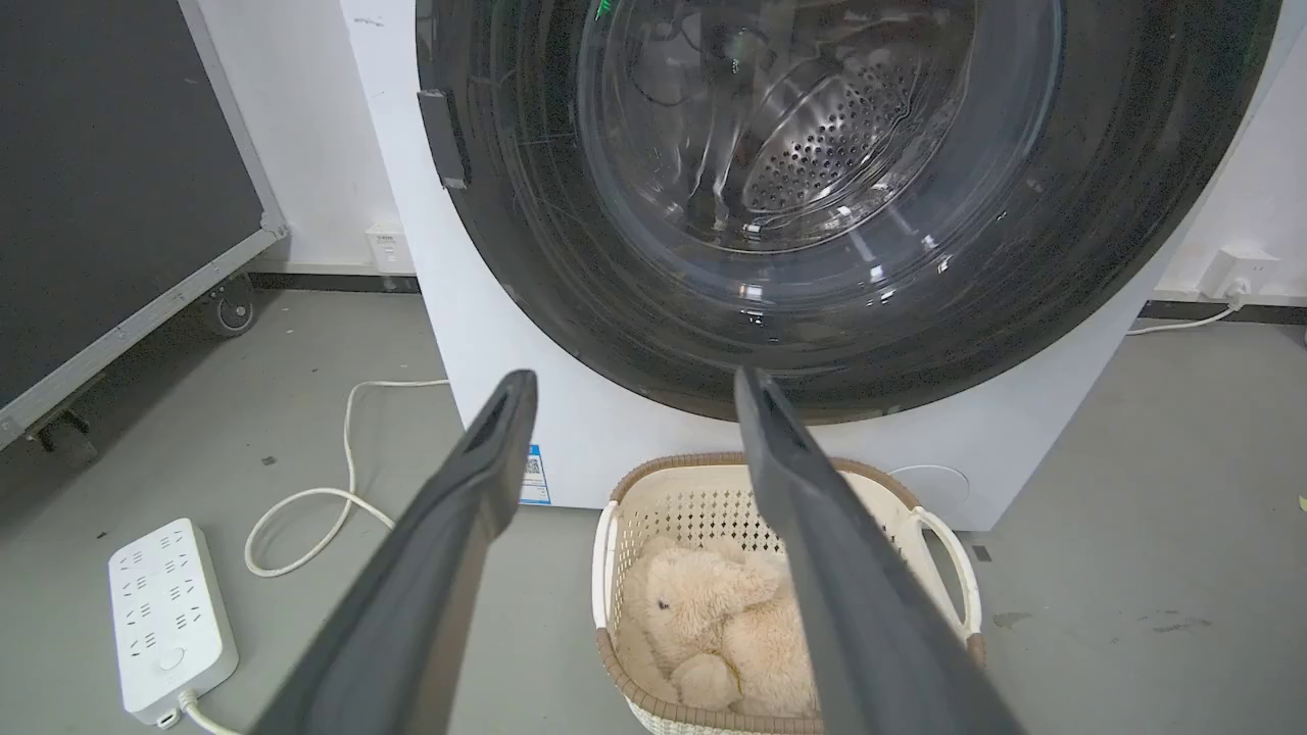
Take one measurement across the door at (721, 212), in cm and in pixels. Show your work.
Real size ≈ 46.7 cm
Opposite edges: (457, 212), (1188, 212)
Apparent size = 1188 − 457 = 731 px
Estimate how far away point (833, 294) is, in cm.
41.1
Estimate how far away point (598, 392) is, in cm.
48.7
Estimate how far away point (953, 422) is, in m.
0.469
